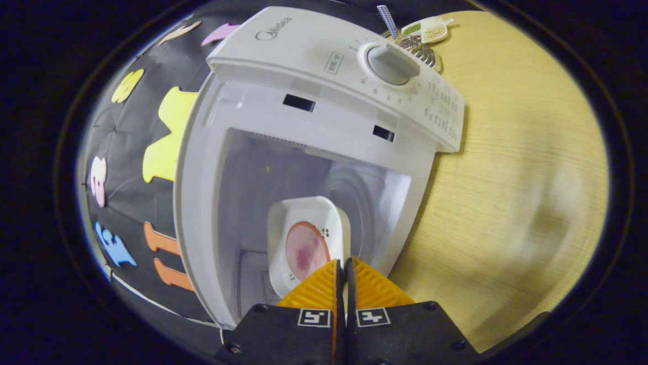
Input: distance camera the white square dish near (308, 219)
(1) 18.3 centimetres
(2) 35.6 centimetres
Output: 1
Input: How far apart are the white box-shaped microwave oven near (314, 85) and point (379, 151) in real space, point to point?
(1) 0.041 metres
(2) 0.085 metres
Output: 2
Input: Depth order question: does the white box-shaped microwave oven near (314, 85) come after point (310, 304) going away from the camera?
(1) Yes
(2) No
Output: 1
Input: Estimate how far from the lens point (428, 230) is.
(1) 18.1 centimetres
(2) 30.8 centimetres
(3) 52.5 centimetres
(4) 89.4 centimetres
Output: 1
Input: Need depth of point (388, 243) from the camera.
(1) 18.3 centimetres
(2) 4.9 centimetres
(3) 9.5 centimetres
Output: 1
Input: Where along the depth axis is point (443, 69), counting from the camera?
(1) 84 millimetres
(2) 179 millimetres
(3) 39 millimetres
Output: 2
